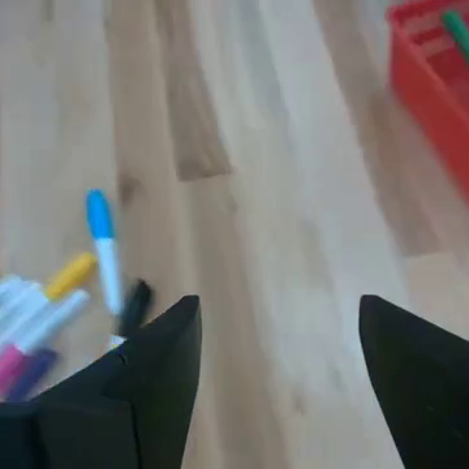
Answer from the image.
**Looking down the gripper's axis, how far ahead of the tips is the markers at 4,319?
[A] 0.134 m [B] 0.237 m [C] 0.076 m [D] 0.043 m**
[A] 0.134 m

**For the hand to aim right at the markers at 4,319, up or down according to its camera?
[A] up [B] down**
[B] down

**how much left or right till im lined up with the markers at 4,319
[A] 0.159 m left [B] 0.159 m right**
[A] 0.159 m left

